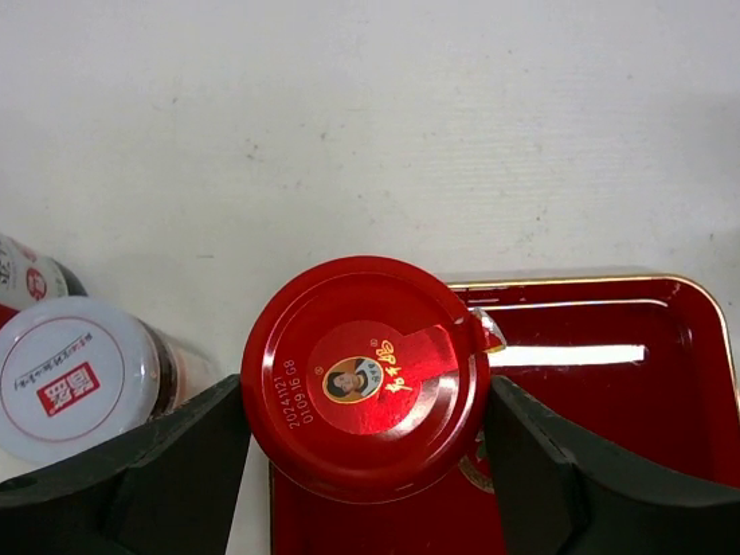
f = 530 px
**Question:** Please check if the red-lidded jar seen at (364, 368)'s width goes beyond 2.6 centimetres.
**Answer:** yes

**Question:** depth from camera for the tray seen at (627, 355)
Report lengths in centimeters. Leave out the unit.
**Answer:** 28.6

